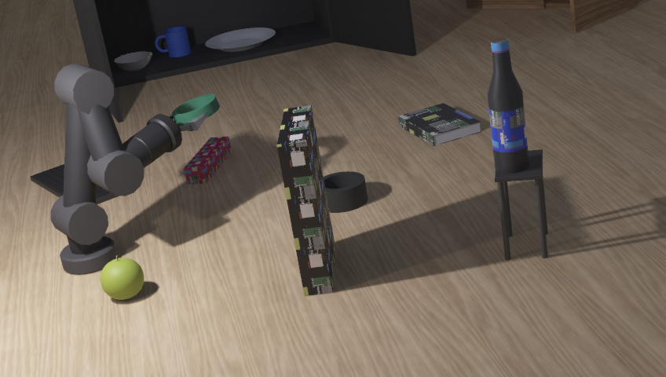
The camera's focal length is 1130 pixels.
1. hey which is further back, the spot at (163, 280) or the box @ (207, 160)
the box @ (207, 160)
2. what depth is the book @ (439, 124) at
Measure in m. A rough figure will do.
2.6 m
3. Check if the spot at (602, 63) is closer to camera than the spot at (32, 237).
no
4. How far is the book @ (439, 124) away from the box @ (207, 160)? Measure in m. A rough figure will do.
0.5 m
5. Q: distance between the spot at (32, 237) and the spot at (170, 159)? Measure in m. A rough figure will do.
0.5 m
